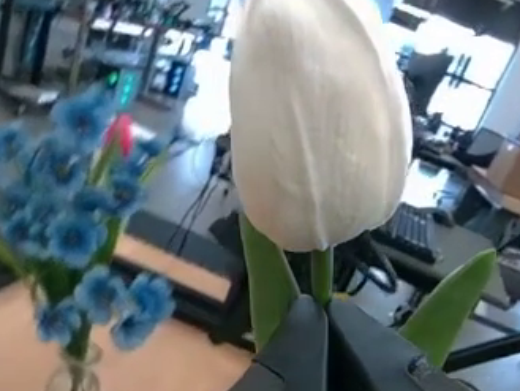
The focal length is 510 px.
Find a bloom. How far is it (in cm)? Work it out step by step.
Pixel: (101, 293)
Opposite edges: (85, 310), (115, 276)
Size in the image = √((115 − 85)² + (310 − 276)²) = 45 px
Real size ≈ 2.8 cm
Distance = focal length × real size ÷ size in the image = 510 × 2.8 ÷ 45 = 31.7 cm
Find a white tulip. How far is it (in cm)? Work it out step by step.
Pixel: (320, 106)
Opposite edges: (232, 112), (407, 105)
Size in the image = √((407 − 232)² + (112 − 105)²) = 175 px
Real size ≈ 3.6 cm
Distance = focal length × real size ÷ size in the image = 510 × 3.6 ÷ 175 = 10.5 cm
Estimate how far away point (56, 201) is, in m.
0.363
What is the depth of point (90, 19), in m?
4.191
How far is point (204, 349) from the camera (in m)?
0.733
